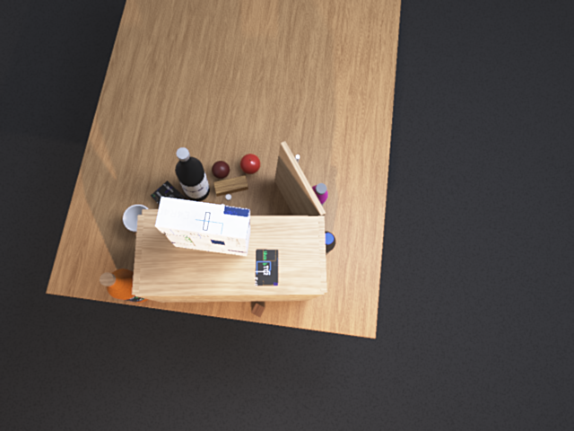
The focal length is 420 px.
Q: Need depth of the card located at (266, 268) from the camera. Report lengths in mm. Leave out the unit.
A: 995
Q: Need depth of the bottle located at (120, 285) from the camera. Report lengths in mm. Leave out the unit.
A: 1013
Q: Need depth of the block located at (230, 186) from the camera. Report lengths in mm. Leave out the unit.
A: 1313
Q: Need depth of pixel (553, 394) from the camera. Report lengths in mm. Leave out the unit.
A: 2063
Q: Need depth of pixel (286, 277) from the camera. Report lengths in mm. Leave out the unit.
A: 994
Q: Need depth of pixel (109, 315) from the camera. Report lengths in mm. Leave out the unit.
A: 1987
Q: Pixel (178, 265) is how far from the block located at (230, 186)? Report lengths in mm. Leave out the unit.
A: 398
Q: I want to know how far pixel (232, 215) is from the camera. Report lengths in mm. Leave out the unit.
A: 797
